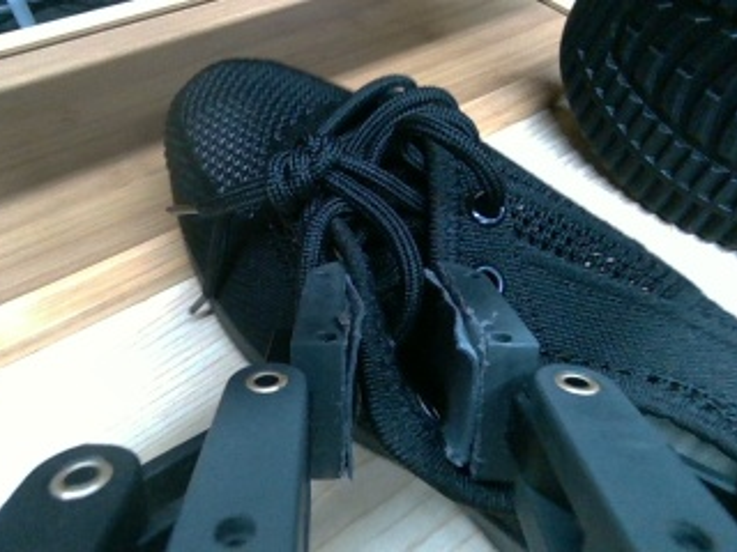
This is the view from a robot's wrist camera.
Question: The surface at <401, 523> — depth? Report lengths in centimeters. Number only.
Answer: 16.0

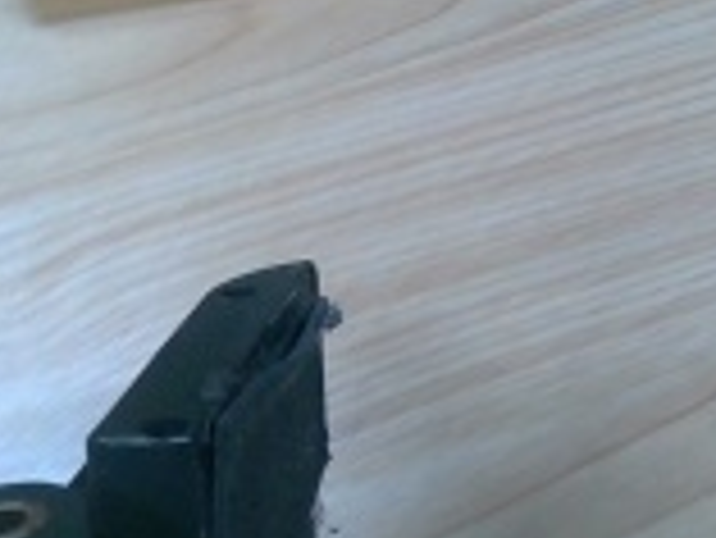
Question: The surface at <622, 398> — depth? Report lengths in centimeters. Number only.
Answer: 14.3

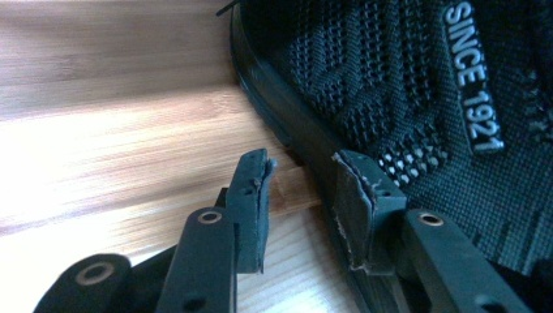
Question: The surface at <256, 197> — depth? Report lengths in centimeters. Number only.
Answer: 8.0

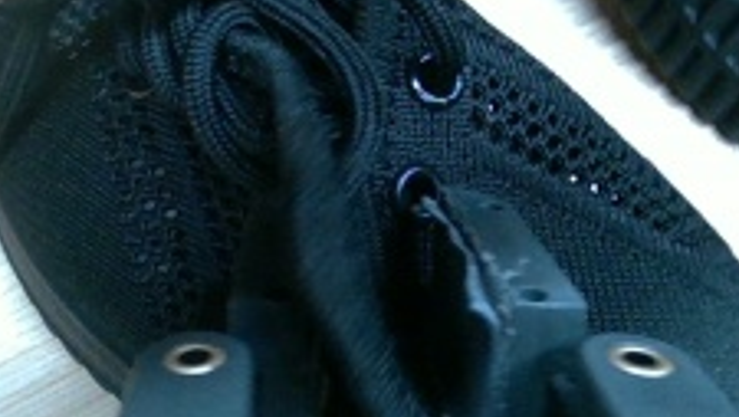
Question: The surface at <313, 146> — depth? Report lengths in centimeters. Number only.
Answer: 9.6

